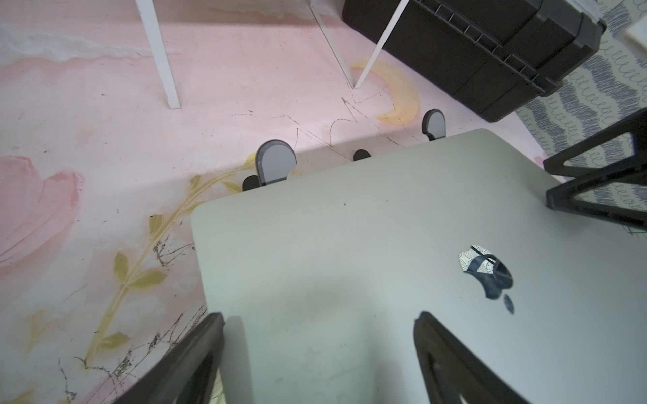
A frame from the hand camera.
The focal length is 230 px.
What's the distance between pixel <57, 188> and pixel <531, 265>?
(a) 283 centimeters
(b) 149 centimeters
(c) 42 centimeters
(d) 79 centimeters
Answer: c
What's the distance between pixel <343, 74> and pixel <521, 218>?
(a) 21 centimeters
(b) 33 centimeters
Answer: b
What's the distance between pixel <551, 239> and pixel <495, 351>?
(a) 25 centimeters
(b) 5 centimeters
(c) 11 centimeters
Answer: c
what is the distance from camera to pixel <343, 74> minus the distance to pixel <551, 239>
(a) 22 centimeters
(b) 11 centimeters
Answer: a
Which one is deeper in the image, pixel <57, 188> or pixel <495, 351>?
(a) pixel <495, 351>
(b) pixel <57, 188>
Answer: b
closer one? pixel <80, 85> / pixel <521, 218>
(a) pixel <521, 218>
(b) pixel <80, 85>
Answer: a
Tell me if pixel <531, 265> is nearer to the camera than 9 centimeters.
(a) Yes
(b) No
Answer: b
